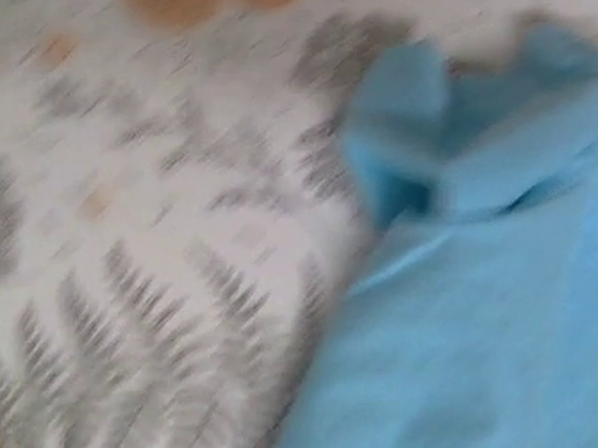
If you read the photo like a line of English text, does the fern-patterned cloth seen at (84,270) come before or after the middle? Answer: before
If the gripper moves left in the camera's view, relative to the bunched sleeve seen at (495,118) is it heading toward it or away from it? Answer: away from it
